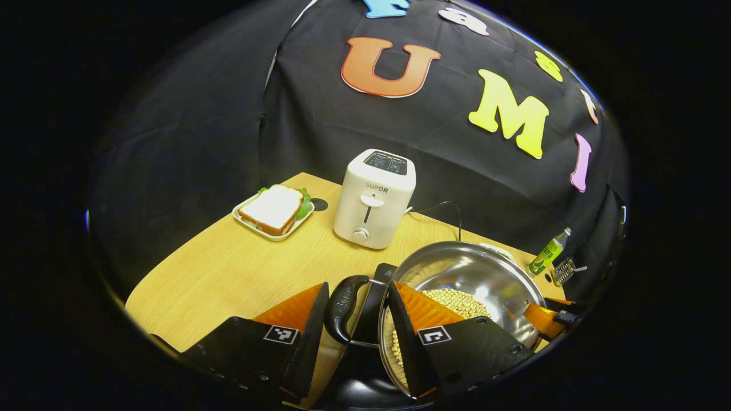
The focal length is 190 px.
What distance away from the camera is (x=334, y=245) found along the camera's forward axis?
0.34 m

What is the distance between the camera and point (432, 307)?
0.10 meters

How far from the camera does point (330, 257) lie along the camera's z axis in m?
0.31

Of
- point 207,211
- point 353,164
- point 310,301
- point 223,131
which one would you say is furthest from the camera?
point 207,211

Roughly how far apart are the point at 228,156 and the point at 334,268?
1.840 feet

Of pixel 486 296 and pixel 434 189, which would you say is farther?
pixel 434 189

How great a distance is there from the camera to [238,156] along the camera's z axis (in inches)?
20.33

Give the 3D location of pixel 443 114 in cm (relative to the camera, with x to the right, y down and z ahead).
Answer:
(25.8, -34.7, 47.4)

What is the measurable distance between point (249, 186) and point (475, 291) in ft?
2.58

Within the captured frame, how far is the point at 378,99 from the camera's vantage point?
0.48m

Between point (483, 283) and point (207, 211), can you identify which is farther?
point (207, 211)

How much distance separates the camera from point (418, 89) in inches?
17.59

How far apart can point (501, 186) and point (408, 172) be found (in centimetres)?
44.4

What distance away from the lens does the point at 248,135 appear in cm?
50.7

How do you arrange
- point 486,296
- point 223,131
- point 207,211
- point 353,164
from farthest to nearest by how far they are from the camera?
1. point 207,211
2. point 223,131
3. point 353,164
4. point 486,296

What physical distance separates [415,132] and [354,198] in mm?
382

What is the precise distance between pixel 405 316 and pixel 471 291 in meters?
0.20

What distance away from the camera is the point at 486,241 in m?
0.49

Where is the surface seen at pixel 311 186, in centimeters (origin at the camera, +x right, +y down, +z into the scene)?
(-16.0, -7.8, 54.1)

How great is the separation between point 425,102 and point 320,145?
0.40 meters

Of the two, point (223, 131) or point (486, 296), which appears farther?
point (223, 131)

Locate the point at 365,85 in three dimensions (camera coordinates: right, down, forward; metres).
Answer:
(0.005, -0.457, 0.464)

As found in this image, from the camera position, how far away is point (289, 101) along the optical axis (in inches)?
19.92
